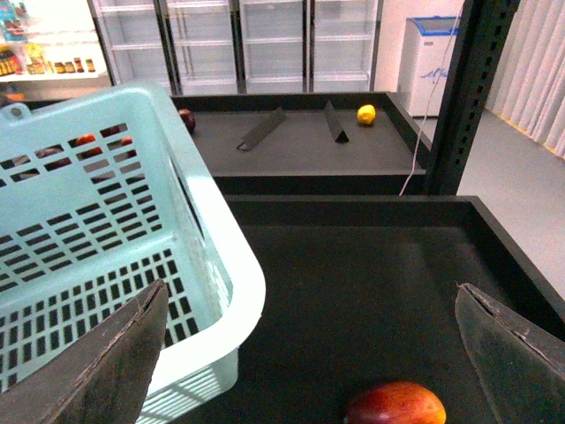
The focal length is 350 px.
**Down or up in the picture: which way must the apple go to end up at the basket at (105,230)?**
Up.

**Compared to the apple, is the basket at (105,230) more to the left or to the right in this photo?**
Left.

